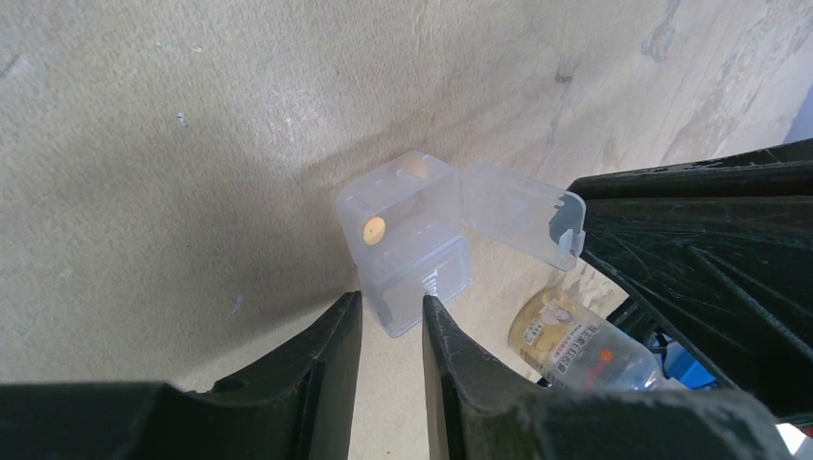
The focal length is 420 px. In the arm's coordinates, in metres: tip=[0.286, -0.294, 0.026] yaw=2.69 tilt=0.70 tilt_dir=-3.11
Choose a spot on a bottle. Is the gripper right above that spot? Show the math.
Bottle: at (583, 354)
Spot straight below the gripper: (391, 300)
Gap right in the picture ≈ 0.110 m
Gap up in the picture ≈ -0.077 m
Picture right, in the arm's axes = (cos(yaw), sin(yaw)) = (cos(2.69), sin(2.69)) = (-0.900, 0.436)
Picture up, in the arm's axes = (-sin(yaw), cos(yaw)) = (-0.436, -0.900)
Move = gap right · picture right + gap up · picture up = 0.110 · (-0.900, 0.436) + (-0.077) · (-0.436, -0.900) = (-0.065, 0.117) m
Target = tip + move = (0.286, -0.294) + (-0.065, 0.117) = (0.221, -0.177) m
Length of the move = √((-0.065)² + 0.117²) = 0.134 m
Lined up (within 0.02 m)? 0.134 ≥ 0.02, so no
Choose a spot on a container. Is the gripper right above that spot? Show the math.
Container: at (407, 205)
Spot straight below the gripper: (391, 300)
Gap right in the picture ≈ 0.009 m
Gap up in the picture ≈ 0.034 m
Picture right, in the arm's axes = (cos(yaw), sin(yaw)) = (cos(2.69), sin(2.69)) = (-0.900, 0.436)
Picture up, in the arm's axes = (-sin(yaw), cos(yaw)) = (-0.436, -0.900)
Move = gap right · picture right + gap up · picture up = 0.009 · (-0.900, 0.436) + 0.034 · (-0.436, -0.900) = (-0.023, -0.027) m
Target = tip + move = (0.286, -0.294) + (-0.023, -0.027) = (0.263, -0.321) m
Length of the move = √((-0.023)² + (-0.027)²) = 0.035 m
Lined up (within 0.02 m)? 0.035 ≥ 0.02, so no
